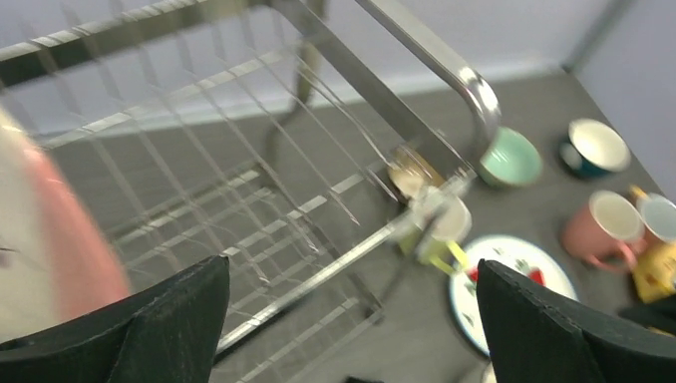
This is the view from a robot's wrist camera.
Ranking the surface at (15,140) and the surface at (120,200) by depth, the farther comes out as the surface at (120,200).
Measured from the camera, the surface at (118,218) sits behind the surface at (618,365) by 0.583 m.
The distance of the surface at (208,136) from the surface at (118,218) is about 0.197 m.
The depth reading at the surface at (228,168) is 0.715 m.
